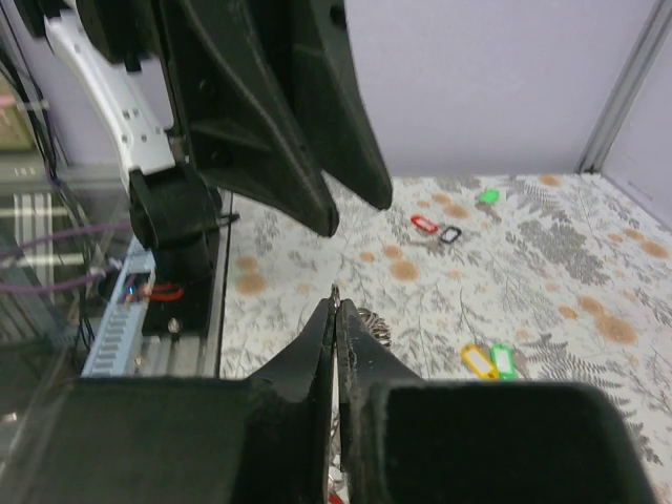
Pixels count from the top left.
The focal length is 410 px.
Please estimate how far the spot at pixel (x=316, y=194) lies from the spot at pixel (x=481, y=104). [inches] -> 28.1 inches
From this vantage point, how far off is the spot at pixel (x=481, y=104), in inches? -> 29.6 inches
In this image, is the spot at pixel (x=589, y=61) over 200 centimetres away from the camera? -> No
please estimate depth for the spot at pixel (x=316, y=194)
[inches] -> 5.7 inches
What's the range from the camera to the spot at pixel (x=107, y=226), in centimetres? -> 59.6 centimetres
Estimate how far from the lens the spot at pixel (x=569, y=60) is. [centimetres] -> 71.9 centimetres
